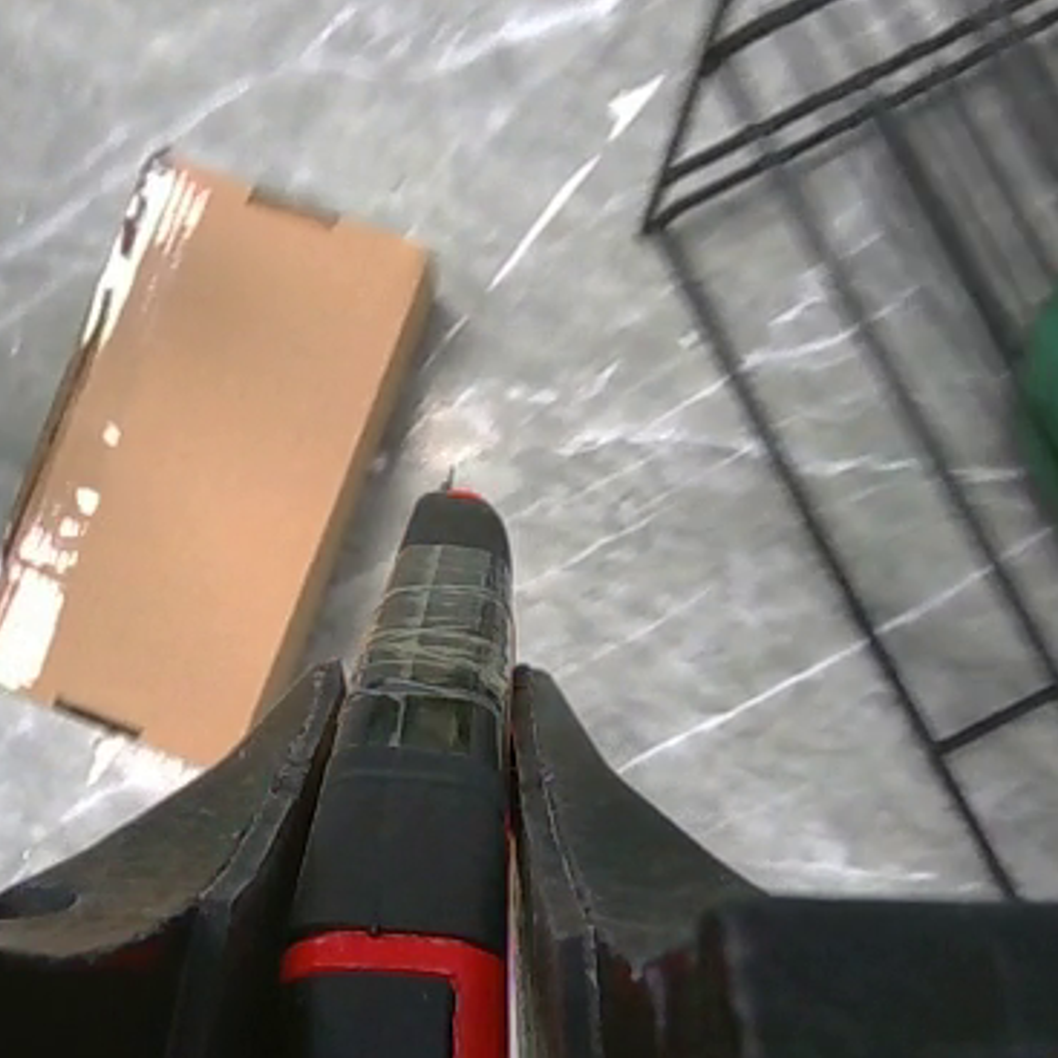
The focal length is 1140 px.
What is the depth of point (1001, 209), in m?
0.41
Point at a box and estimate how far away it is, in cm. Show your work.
Location: (252, 332)
Edge pixels: (106, 725), (297, 205)
Size in the image = √((297 − 106)² + (725 − 205)²) = 554 px
Real size ≈ 17.7 cm
Distance = focal length × real size ÷ size in the image = 1140 × 17.7 ÷ 554 = 36.4 cm
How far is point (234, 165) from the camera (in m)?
0.42
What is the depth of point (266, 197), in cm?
36.7
